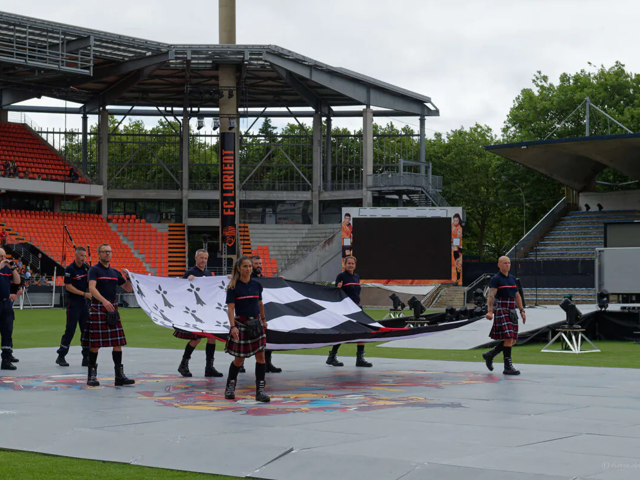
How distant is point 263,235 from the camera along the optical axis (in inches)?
2220

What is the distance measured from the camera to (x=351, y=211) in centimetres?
4273

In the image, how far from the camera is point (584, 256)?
41.3 m

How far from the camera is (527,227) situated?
223 feet

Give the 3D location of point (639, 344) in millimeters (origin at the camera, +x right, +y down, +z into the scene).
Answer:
(7798, 2555, 21275)

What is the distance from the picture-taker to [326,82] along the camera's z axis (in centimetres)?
5107

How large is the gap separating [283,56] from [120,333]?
37874 millimetres

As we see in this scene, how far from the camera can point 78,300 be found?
15181 mm

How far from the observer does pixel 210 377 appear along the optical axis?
13.9 meters

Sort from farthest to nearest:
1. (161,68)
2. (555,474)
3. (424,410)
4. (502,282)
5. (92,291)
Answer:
(161,68) > (502,282) > (92,291) > (424,410) > (555,474)

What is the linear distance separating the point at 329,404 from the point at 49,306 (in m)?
32.6

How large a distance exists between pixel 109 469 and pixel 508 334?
337 inches

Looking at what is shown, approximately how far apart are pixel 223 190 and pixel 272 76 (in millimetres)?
8554

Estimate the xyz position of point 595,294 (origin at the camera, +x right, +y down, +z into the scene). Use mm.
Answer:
(11076, 2201, 35027)

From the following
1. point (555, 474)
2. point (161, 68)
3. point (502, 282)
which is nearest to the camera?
point (555, 474)

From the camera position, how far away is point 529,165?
144 feet

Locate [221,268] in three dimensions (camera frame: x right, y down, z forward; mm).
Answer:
(-6210, 1780, 54718)

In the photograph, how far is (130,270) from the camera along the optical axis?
49195mm

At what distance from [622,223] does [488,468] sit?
3060cm

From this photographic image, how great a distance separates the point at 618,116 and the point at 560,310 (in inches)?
1464

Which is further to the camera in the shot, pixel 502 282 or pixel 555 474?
pixel 502 282

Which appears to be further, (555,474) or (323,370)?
(323,370)

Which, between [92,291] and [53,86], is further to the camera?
[53,86]
